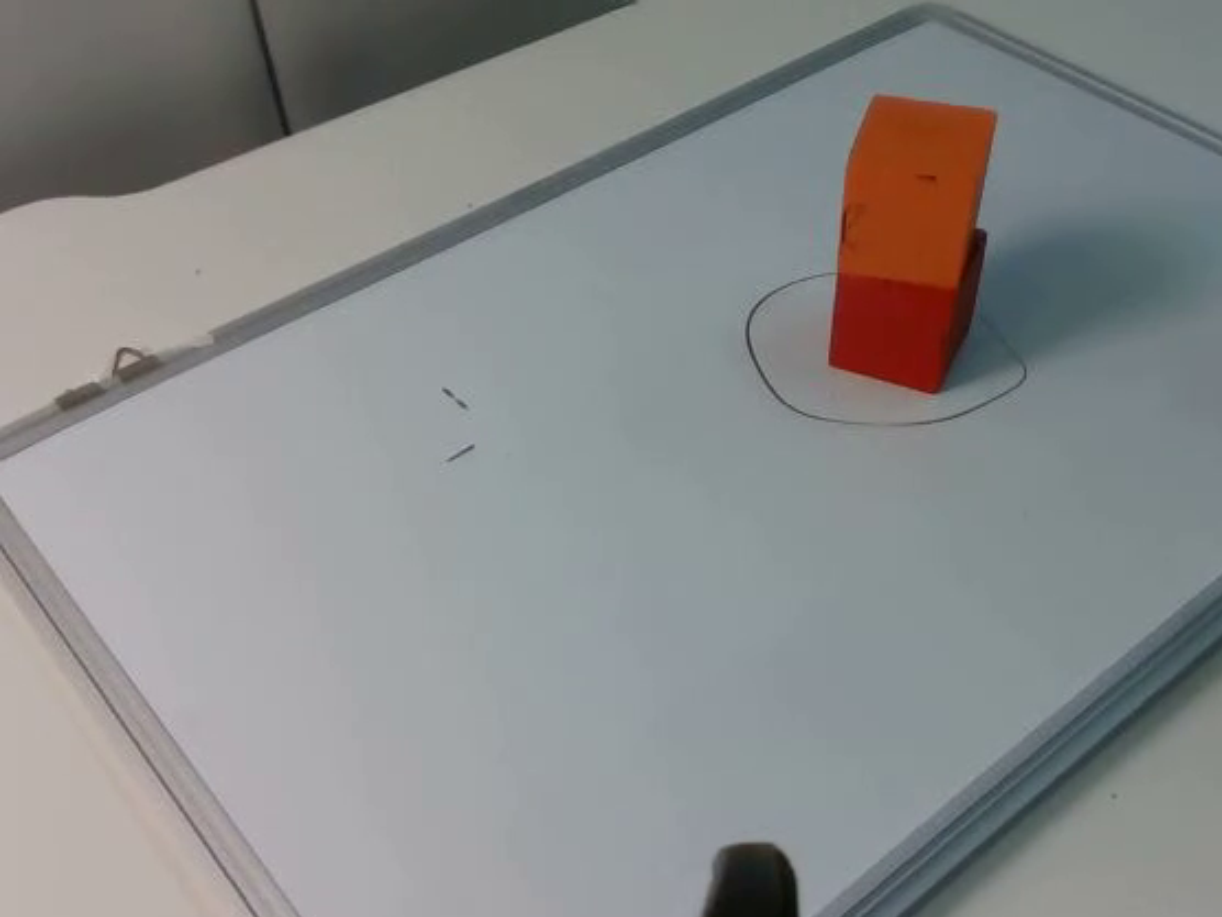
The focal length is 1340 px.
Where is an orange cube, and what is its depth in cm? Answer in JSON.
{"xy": [915, 174], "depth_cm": 50.5}
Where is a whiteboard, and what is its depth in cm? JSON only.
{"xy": [480, 588], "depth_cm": 50.4}
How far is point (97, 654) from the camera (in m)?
0.49
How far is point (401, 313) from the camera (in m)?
0.62
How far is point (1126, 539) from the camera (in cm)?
51.8
